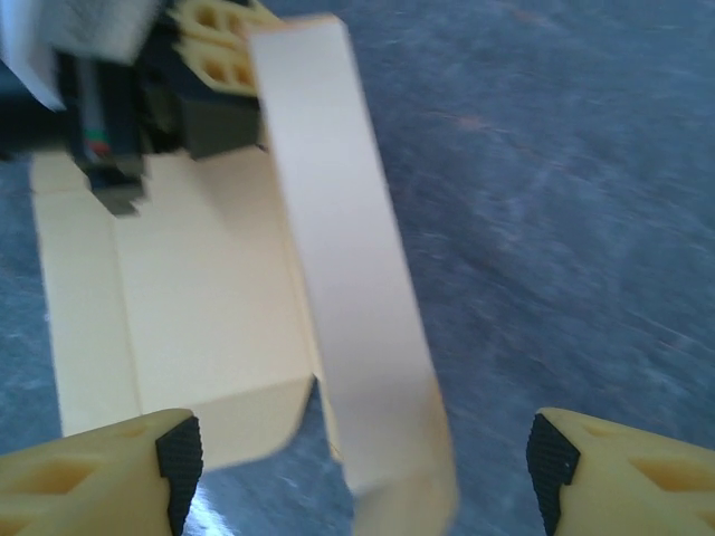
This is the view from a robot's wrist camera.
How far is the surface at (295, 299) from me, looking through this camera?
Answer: 26.7 centimeters
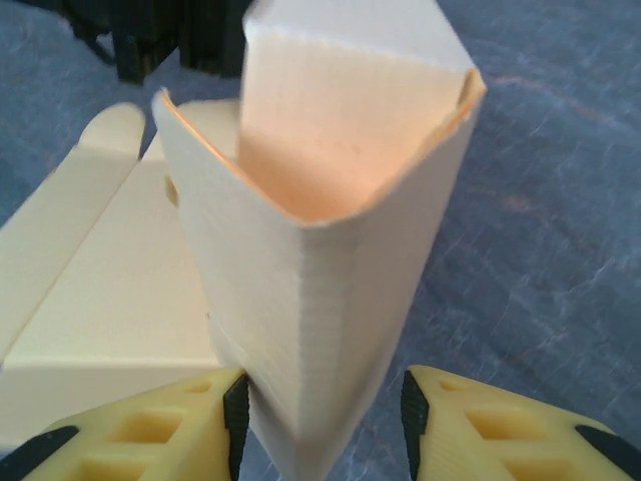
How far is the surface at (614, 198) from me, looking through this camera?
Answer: 24.7 centimeters
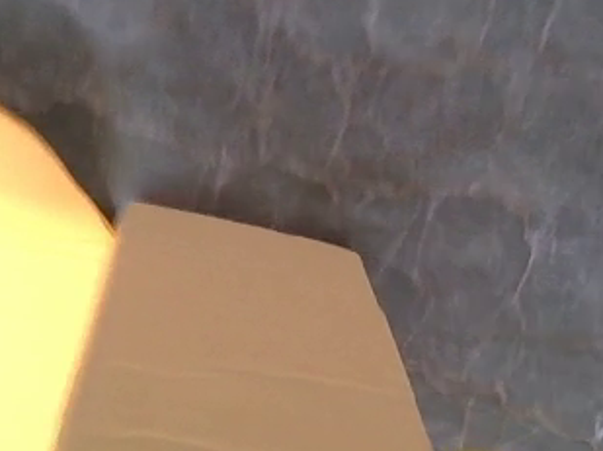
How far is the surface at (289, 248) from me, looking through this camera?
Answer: 12.7 centimeters
